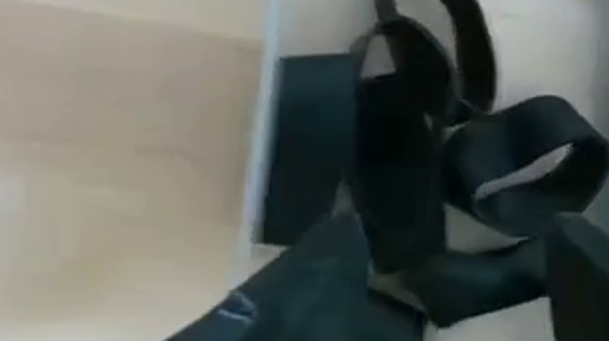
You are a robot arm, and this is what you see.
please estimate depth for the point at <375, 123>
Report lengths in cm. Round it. 17
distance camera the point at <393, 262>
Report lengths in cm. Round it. 17
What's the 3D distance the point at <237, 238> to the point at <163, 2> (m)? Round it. 0.07
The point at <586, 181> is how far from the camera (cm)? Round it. 19
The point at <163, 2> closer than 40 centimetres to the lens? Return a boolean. true
